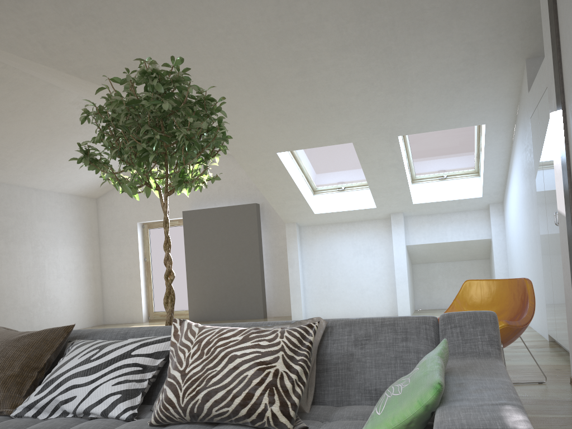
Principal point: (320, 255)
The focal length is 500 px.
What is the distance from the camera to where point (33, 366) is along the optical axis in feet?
6.59

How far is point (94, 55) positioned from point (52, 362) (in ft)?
13.6

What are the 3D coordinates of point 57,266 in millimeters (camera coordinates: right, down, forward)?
(-5150, 218, 9727)

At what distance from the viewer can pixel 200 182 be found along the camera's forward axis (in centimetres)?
262

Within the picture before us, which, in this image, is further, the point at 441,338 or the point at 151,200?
the point at 151,200

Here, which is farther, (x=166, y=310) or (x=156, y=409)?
(x=166, y=310)

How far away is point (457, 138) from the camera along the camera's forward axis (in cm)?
692

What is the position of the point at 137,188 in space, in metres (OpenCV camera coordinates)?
(-0.92, -0.34, 2.49)

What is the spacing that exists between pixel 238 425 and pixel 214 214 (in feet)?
28.2

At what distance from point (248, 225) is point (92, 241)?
12.1ft

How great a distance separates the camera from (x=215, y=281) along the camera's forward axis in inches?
387

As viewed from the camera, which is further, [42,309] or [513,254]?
[42,309]

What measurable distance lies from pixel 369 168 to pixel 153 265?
5930 millimetres

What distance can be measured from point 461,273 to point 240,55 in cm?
561

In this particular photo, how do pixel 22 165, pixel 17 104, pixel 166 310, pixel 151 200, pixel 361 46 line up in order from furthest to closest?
pixel 151 200 → pixel 22 165 → pixel 17 104 → pixel 361 46 → pixel 166 310

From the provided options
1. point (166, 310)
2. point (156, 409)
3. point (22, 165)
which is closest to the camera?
point (156, 409)

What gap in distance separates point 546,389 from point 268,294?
7108 millimetres

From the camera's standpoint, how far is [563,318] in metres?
4.17

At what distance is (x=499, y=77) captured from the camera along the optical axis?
527 cm

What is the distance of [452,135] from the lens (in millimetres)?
6855

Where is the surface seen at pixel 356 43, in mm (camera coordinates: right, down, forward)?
(353, -2090, 4893)

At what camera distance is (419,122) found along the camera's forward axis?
5.99 metres

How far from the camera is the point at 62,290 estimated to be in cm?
979
